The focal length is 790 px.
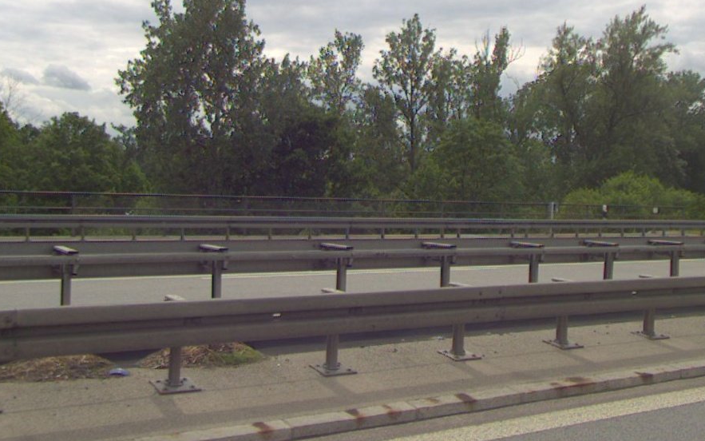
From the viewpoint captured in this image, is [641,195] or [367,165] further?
[367,165]

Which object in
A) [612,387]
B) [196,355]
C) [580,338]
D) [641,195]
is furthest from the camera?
[641,195]

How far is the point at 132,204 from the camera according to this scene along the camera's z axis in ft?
68.6

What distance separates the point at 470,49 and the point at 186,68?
106 ft

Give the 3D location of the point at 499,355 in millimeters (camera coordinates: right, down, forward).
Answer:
(1288, 1141, 7076)

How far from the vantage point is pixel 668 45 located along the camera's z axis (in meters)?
74.1

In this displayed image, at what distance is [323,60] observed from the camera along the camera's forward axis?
71261 mm

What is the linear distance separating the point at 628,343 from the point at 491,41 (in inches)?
2768

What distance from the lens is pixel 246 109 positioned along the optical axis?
5153cm

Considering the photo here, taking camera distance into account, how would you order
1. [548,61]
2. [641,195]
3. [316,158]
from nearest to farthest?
[641,195], [316,158], [548,61]

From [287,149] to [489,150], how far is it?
576 inches

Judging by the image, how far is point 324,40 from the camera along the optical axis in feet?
233

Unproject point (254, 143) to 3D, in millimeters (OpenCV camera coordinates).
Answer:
(-6542, -4933, 51736)

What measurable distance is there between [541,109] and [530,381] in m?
68.7

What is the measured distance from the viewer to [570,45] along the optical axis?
2834 inches

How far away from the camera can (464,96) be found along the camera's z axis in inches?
2965

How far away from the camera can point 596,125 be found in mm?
72658

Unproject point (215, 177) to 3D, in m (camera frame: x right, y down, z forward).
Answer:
(-9.52, -2.84, 53.73)

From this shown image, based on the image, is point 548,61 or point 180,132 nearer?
point 180,132

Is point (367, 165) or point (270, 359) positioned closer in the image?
point (270, 359)

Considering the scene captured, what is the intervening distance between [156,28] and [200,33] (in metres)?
4.12

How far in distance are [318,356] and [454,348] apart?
4.57 feet

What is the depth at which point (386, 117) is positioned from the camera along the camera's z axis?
74.0 m
